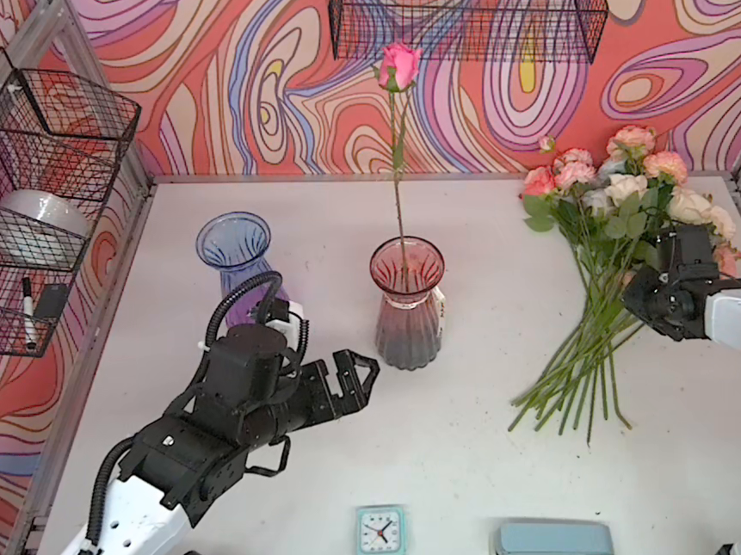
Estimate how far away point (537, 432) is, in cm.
90.6
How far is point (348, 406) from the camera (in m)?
0.67
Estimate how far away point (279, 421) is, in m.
0.62
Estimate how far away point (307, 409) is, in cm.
66.4
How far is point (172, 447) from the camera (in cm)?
52.8
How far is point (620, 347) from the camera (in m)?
0.99
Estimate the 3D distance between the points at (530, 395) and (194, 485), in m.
0.55
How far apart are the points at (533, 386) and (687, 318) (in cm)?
29.2
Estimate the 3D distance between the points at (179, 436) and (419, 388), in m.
0.47
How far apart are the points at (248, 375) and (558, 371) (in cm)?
53.6
